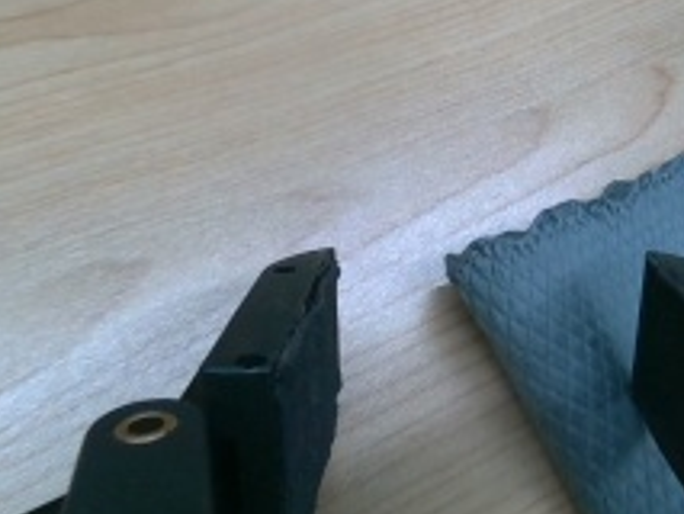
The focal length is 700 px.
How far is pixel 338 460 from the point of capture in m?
0.108

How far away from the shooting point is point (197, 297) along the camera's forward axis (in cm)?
11.8

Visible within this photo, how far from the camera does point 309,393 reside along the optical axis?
81 millimetres

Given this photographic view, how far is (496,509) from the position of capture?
106 millimetres

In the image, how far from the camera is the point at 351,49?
143 mm

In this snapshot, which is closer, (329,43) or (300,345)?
(300,345)

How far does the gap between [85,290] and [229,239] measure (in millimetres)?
24

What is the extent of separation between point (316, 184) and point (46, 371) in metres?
0.053

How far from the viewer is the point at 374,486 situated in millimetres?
107

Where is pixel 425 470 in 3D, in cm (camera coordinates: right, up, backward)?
(1.3, -3.4, -10.8)

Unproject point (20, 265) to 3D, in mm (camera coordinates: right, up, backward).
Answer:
(-51, -1, -119)

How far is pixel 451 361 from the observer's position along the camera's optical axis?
0.380 ft

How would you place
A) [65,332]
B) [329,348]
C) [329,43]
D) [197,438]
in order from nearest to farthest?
[197,438] < [329,348] < [65,332] < [329,43]

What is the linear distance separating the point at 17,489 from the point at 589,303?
87 mm

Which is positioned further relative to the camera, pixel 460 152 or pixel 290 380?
pixel 460 152

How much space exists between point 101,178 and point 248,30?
0.043 metres

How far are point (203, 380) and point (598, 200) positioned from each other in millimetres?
79

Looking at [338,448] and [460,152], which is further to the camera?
[460,152]

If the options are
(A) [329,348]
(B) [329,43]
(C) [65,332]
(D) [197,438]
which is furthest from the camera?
(B) [329,43]

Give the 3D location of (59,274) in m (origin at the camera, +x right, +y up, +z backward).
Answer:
(-0.045, -0.003, -0.118)

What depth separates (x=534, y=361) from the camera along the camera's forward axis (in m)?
0.097

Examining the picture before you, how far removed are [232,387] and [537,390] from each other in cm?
4.8

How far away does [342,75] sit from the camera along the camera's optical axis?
0.459ft
